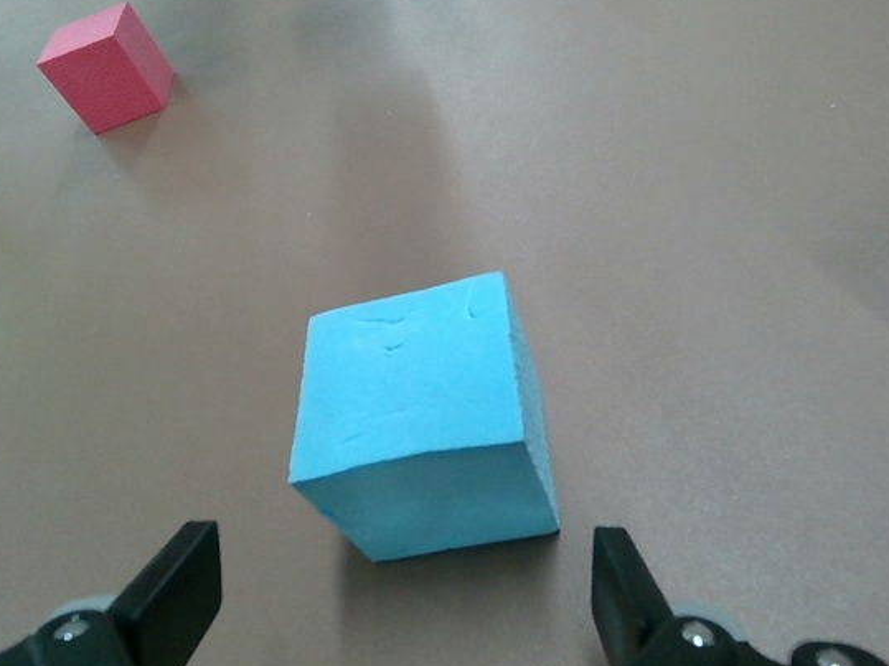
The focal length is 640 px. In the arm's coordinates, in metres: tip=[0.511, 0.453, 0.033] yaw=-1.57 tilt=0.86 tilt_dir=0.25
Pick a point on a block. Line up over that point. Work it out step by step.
Block: pixel (419, 454)
Going straight down, the gripper lands at: (454, 585)
Error right in the image ≈ 0.008 m (measured in the arm's xy plane; from this camera angle, the point appears left of the landing spot)
Error up in the image ≈ 0.014 m
Image right, in the arm's axes = (cos(yaw), sin(yaw)) = (cos(-1.57), sin(-1.57)) = (0.001, -1.000)
Image up, in the arm's axes = (-sin(yaw), cos(yaw)) = (1.000, 0.001)
Move = error right × image right + error up × image up = 0.008 × (0.001, -1.000) + 0.014 × (1.000, 0.001) = (0.014, -0.008) m
Goal = tip + move = (0.511, 0.453) + (0.014, -0.008) = (0.525, 0.445) m
Length of the move = √(0.014² + (-0.008)²) = 0.016 m
Lined up before the move (within 0.02 m)? 0.016 < 0.02, so yes
